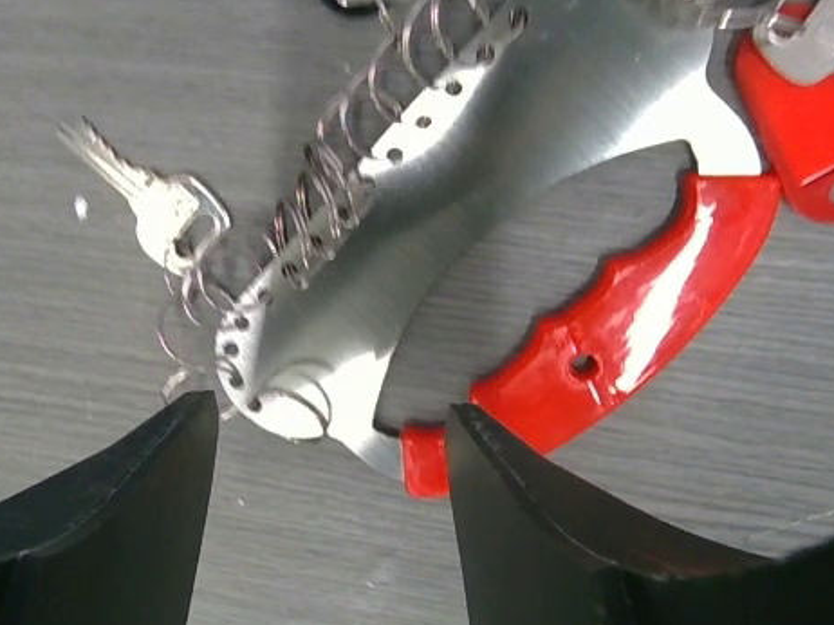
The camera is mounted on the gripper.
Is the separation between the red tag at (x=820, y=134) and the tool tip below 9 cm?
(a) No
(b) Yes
a
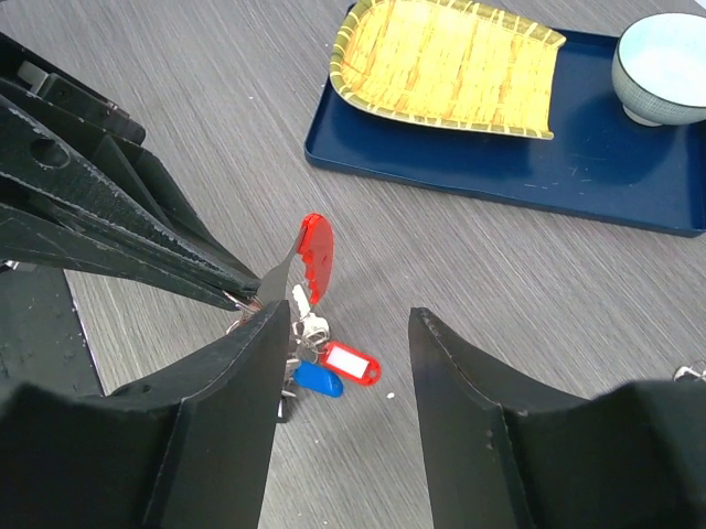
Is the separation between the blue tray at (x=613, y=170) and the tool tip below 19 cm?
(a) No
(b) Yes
a
